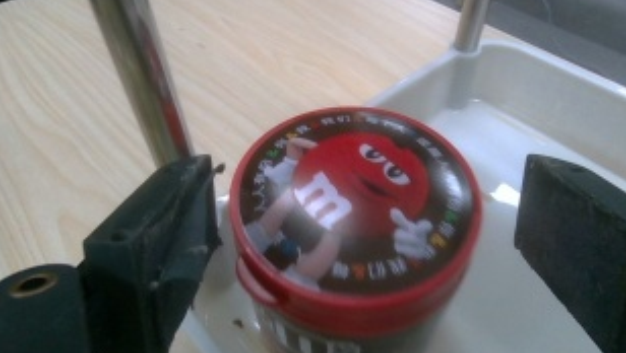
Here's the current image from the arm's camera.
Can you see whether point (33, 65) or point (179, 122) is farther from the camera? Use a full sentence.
Ranking point (33, 65) and point (179, 122) by depth, the farther comes out as point (33, 65).
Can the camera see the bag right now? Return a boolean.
false
